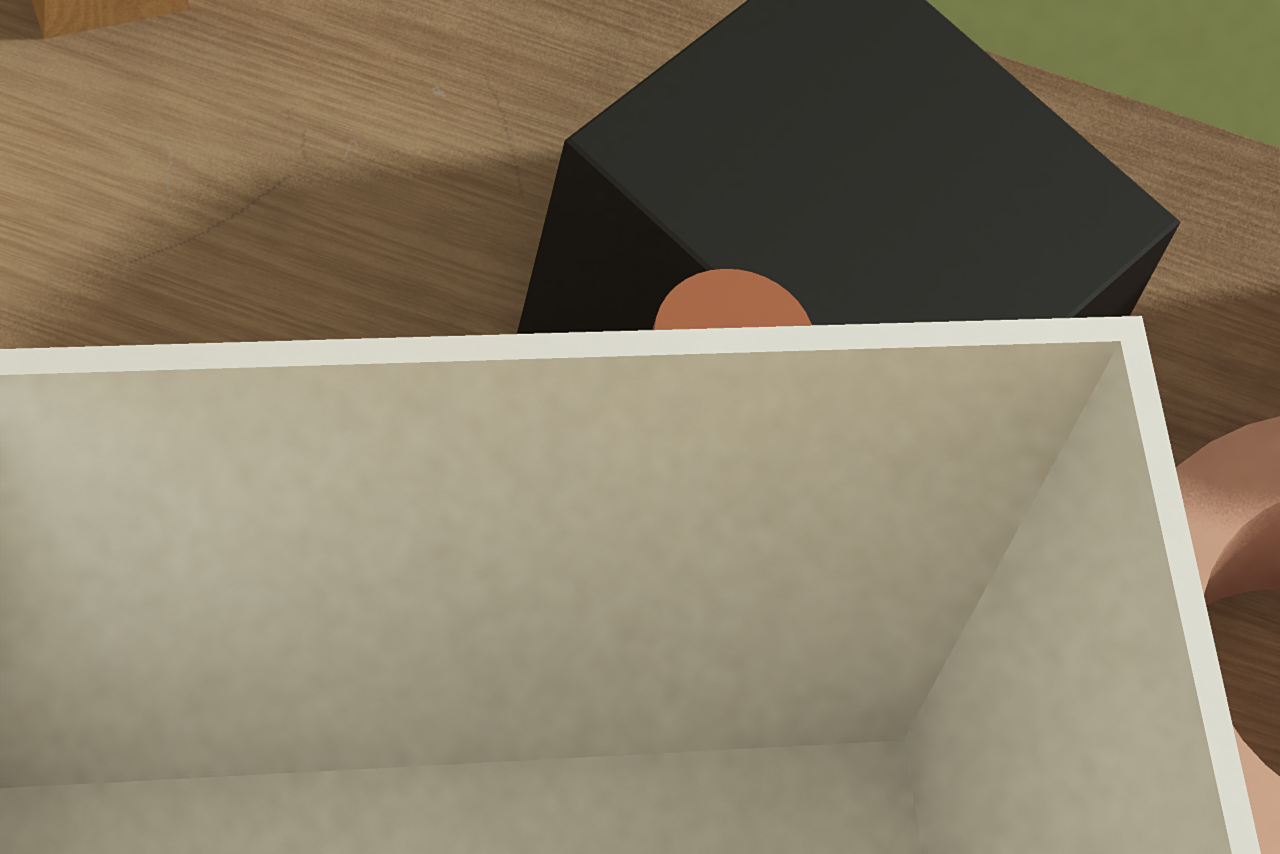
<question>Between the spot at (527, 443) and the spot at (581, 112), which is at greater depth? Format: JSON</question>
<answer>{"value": "spot at (581, 112)"}</answer>
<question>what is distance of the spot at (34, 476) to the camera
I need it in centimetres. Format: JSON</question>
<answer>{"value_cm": 58.7}</answer>
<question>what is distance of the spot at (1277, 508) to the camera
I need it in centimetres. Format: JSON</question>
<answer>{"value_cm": 73.0}</answer>
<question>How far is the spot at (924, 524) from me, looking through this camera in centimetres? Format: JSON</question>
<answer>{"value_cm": 64.6}</answer>
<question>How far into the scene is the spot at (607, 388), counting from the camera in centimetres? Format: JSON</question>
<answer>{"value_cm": 58.5}</answer>
